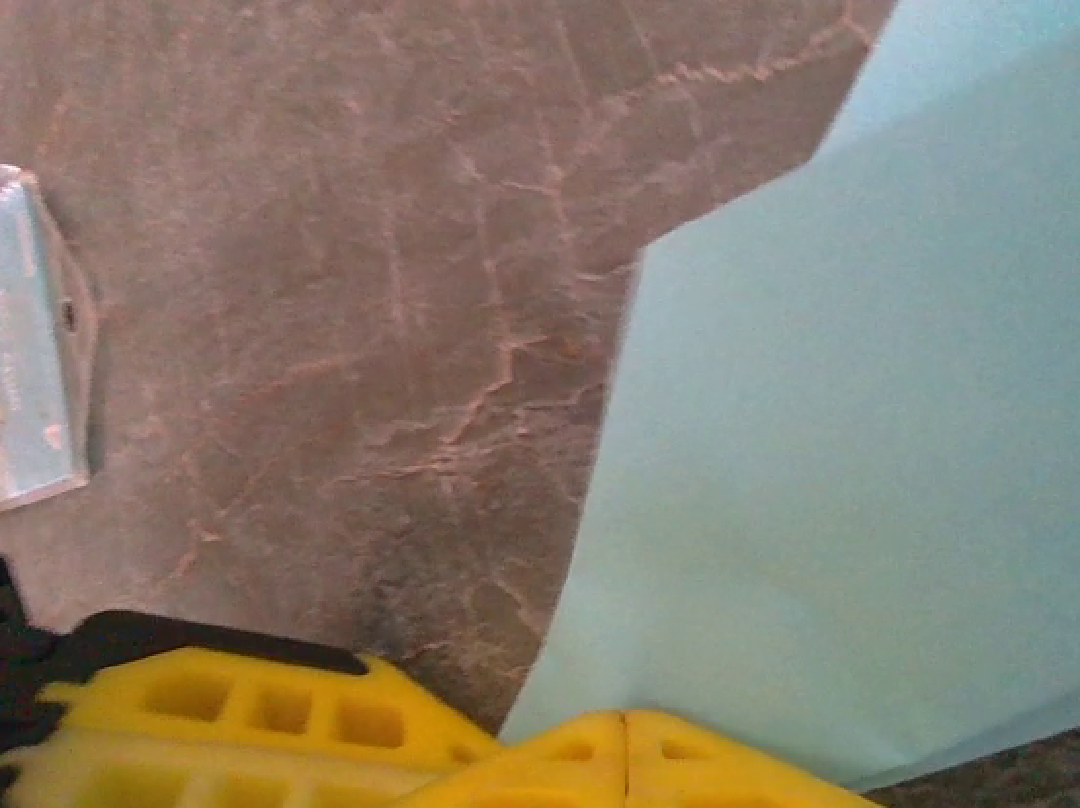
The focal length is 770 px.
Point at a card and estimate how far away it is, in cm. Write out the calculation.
Location: (36, 342)
Edges: (48, 211), (48, 496)
Span in the image = 496 - 211 = 285 px
True span ≈ 7.7 cm
Distance from the camera = focal length · true span / span in the image = 770 · 7.7 / 285 = 20.8 cm
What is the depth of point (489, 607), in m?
0.115
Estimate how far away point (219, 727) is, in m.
0.095
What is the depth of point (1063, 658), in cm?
6.9
